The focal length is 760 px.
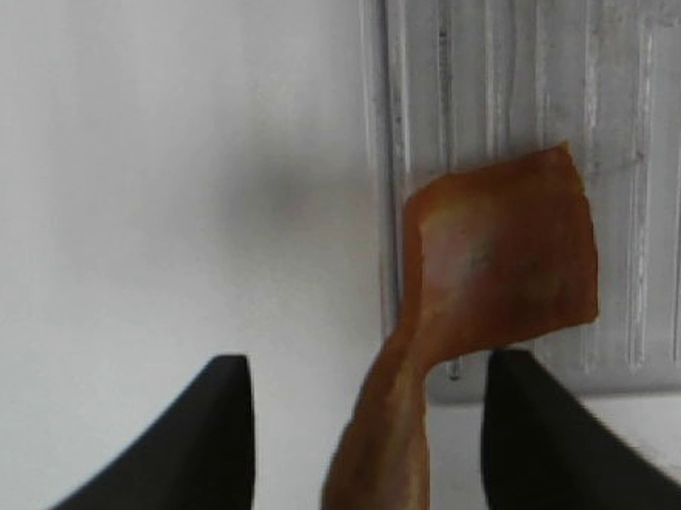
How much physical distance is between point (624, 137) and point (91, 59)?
12.0 cm

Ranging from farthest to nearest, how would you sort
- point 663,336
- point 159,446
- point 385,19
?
point 663,336, point 385,19, point 159,446

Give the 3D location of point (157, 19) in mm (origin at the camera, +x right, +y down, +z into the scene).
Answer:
(-39, -51, 163)

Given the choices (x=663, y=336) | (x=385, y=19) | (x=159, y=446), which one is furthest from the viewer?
(x=663, y=336)

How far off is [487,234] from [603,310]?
0.036 metres

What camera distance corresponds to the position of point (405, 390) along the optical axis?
11.2 centimetres

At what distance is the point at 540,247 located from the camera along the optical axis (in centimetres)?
17.1

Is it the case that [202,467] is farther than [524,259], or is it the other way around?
[524,259]

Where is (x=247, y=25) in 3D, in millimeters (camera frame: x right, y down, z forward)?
(-20, -50, 163)

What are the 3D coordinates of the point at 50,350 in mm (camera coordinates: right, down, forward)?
(-68, 22, 185)

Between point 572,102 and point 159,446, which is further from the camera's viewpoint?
point 572,102

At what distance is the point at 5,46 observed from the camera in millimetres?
165

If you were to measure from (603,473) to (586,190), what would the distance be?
0.101 m

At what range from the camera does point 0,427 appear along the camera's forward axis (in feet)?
0.625

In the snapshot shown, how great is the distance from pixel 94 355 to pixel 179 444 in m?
0.100

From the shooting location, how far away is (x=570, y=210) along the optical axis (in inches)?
6.70

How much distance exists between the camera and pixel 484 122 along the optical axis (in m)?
0.169

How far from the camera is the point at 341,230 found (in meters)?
0.176

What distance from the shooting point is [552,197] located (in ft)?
0.556

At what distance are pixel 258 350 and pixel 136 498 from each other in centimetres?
10.4

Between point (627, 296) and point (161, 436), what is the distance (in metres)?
0.125

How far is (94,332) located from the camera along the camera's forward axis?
0.184m
